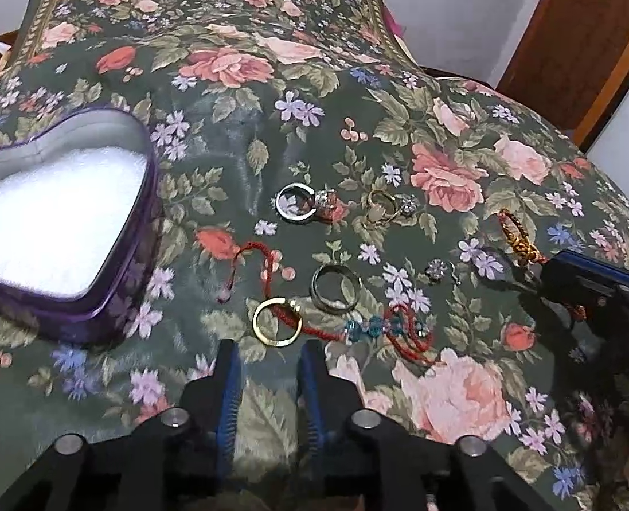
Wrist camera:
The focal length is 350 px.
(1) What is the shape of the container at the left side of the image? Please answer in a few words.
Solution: A heart shape.
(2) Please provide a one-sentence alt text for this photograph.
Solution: Black gripper jaws reach toward rings and other jewelry scattered on a dark green floral cloth, beside an open purple container with a white lining.
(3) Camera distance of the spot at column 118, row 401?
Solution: 9.4 centimeters
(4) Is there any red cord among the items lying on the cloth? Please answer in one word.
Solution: Yes
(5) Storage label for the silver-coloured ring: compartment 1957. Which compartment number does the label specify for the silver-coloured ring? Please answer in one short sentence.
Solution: The label specifies compartment 1957.
